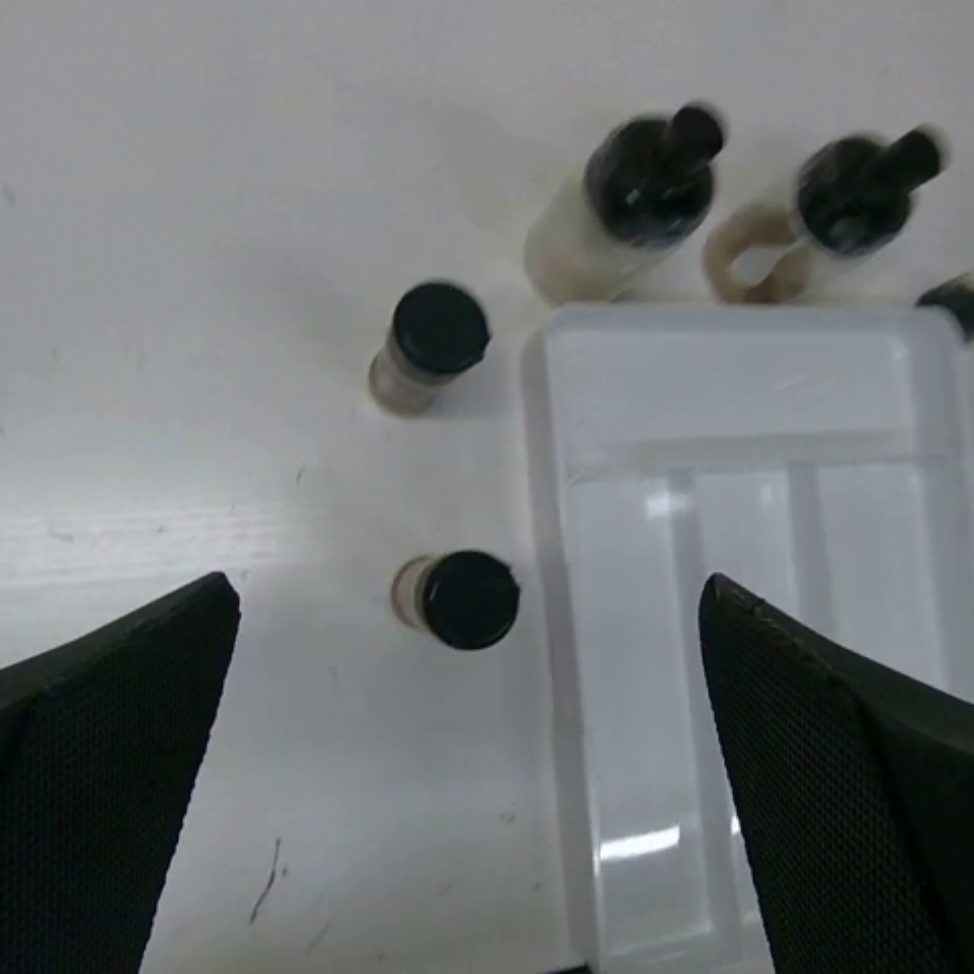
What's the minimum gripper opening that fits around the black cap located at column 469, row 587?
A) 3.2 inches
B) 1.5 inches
B)
